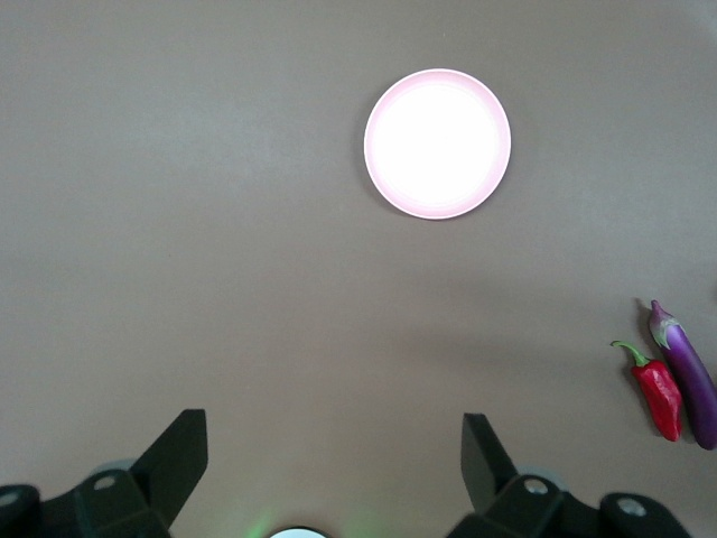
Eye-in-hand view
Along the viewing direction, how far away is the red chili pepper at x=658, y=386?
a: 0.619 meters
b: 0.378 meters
a: 0.619 meters
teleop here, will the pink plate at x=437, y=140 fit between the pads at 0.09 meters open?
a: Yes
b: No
b: No
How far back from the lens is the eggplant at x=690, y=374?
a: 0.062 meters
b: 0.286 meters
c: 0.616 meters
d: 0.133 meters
c: 0.616 meters
